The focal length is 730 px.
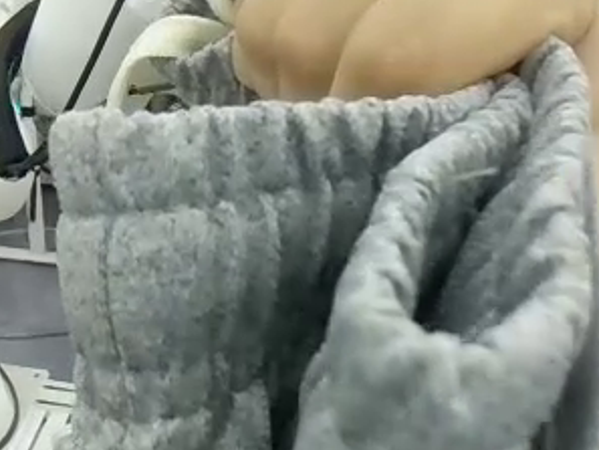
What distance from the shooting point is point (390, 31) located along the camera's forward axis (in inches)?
5.54

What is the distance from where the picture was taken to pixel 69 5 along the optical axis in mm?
395

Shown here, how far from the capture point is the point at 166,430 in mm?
88

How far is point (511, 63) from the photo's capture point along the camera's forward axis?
0.139 metres

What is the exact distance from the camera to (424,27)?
0.453 ft

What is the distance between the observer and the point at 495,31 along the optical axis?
0.136 metres

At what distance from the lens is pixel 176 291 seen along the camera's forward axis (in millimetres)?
87

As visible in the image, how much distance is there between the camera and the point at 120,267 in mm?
85

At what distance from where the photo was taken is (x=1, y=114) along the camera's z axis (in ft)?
1.310
